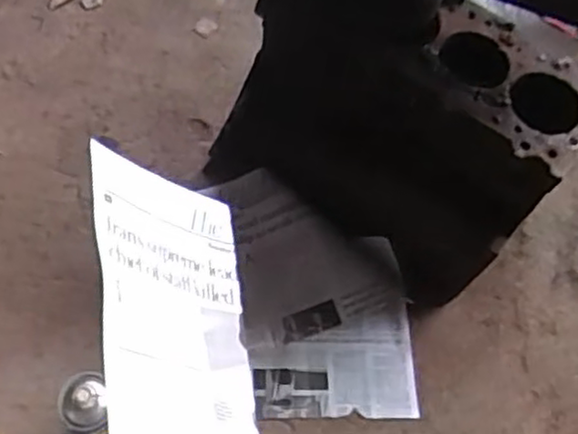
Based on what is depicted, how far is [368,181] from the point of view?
1048 mm

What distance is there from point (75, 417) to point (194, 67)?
2.405 feet

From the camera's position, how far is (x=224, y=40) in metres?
1.330

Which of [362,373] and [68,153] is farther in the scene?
[68,153]

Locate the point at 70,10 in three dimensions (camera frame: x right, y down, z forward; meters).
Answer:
(-0.422, -0.399, 1.300)

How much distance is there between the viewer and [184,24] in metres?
1.342

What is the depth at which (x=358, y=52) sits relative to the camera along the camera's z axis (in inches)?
37.04

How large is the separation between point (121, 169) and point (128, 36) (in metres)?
0.739

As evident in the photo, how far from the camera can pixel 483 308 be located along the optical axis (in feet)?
3.688

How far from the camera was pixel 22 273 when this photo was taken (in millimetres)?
1048

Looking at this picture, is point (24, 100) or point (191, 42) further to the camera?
point (191, 42)

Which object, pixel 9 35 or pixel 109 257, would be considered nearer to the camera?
pixel 109 257

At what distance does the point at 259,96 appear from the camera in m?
1.002

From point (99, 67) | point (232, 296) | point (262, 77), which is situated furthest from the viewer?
point (99, 67)

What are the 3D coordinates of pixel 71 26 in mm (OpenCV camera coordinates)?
(-419, -366, 1296)

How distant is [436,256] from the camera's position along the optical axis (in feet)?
3.489

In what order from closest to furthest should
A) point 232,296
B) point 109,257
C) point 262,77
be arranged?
1. point 109,257
2. point 232,296
3. point 262,77

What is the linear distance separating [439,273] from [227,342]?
1.680ft

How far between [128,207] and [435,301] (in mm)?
629

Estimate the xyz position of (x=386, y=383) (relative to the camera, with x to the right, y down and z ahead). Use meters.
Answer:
(0.143, 0.247, 1.059)

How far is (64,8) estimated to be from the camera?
129.5 centimetres

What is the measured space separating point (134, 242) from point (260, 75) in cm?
48.0

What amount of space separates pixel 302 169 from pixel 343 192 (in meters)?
0.074
